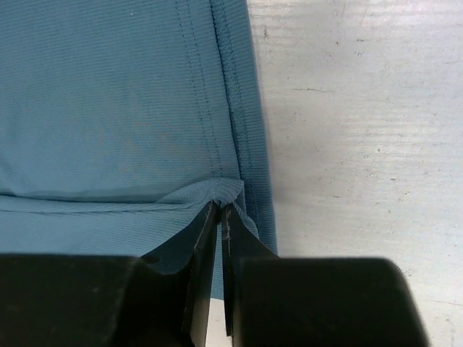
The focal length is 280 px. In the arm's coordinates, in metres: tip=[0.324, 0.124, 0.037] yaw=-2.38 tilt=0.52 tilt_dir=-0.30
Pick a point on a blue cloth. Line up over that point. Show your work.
Blue cloth: pixel (131, 115)
Where the gripper would land: (231, 189)
Offset right in the image ≈ -0.060 m
Offset up in the image ≈ 0.042 m
Image right, in the arm's axes = (cos(yaw), sin(yaw)) = (cos(-2.38), sin(-2.38)) = (-0.724, -0.690)
Image up, in the arm's axes = (-sin(yaw), cos(yaw)) = (0.690, -0.724)
Move = offset right × image right + offset up × image up = -0.060 × (-0.724, -0.690) + 0.042 × (0.690, -0.724) = (0.072, 0.011) m
Target = tip + move = (0.324, 0.124) + (0.072, 0.011) = (0.396, 0.135) m
Length of the move = √(0.072² + 0.011²) = 0.073 m
Already lined up (within 0.02 m)? 0.073 ≥ 0.02, so no
